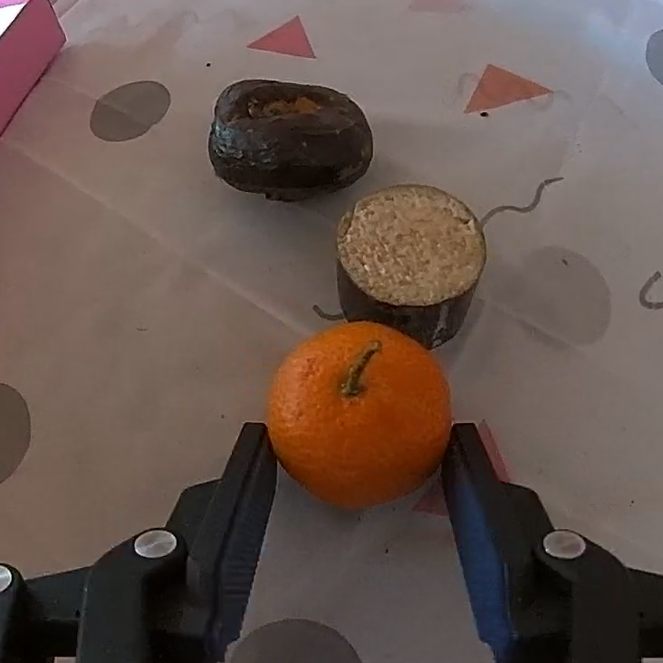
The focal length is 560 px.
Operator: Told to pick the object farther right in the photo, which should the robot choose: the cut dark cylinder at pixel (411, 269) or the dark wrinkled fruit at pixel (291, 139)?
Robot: the cut dark cylinder
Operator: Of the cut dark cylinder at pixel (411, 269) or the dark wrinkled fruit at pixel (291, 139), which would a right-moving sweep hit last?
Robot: the cut dark cylinder
